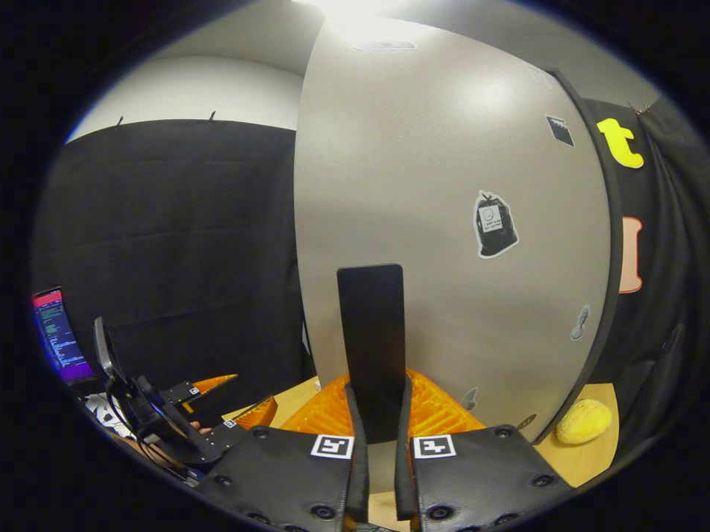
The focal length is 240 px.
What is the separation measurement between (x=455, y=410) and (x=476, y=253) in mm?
103

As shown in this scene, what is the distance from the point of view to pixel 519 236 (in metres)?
0.12

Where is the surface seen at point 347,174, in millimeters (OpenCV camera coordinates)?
(-7, -70, 150)

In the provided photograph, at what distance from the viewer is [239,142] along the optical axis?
0.73 metres

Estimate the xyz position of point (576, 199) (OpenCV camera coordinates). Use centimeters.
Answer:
(15.1, -5.5, 10.3)

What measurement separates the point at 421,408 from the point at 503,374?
0.09 m

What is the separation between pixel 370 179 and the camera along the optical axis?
5.76 inches

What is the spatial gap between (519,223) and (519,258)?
0.03 meters

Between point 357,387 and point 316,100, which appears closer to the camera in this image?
point 357,387

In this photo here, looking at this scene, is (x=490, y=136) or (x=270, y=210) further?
(x=270, y=210)

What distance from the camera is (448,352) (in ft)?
0.46

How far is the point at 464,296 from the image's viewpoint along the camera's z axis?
0.14 metres

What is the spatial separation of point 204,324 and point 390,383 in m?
0.85

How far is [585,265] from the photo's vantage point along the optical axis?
104mm

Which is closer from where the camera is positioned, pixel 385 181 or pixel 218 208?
pixel 385 181

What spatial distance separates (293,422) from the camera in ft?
0.27

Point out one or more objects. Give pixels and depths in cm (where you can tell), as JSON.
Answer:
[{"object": "handle", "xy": [372, 325], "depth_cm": 11.5}, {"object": "lit screen", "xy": [59, 336]}]

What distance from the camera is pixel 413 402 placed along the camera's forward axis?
9.8cm
